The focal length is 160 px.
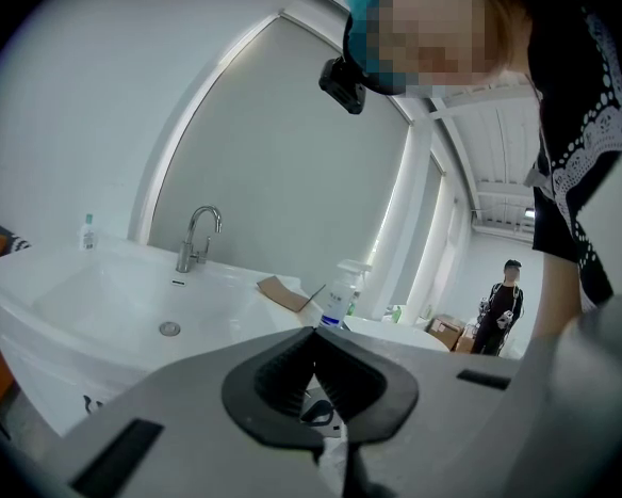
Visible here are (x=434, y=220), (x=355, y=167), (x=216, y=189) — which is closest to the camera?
(x=216, y=189)

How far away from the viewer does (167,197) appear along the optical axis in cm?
57.5

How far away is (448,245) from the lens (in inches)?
92.66

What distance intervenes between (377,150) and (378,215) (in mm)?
542

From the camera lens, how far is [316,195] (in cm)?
96.0

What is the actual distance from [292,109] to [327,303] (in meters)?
1.017

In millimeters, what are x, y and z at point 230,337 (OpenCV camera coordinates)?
(-263, 288, 450)

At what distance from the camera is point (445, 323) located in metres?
2.014

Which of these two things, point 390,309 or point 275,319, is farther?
point 390,309

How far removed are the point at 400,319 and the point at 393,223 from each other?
1.381 meters

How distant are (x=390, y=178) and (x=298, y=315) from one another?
1.354 metres

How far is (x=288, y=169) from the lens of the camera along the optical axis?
0.832 metres

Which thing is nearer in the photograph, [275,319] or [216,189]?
[275,319]

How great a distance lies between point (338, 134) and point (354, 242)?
0.782m

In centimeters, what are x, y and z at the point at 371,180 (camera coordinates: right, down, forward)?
(47.1, -53.9, 115.7)

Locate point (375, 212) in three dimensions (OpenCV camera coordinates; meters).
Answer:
(0.536, -0.304, 1.261)

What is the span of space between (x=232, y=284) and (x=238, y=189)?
0.465 metres

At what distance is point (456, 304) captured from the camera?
2501 mm

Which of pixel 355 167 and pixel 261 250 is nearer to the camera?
pixel 261 250

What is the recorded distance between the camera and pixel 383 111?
1070mm

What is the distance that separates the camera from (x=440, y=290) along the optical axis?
7.618ft

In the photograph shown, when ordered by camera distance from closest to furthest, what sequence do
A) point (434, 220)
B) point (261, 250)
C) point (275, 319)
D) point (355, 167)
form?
point (275, 319) < point (261, 250) < point (355, 167) < point (434, 220)

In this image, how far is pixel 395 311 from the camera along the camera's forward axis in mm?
1666
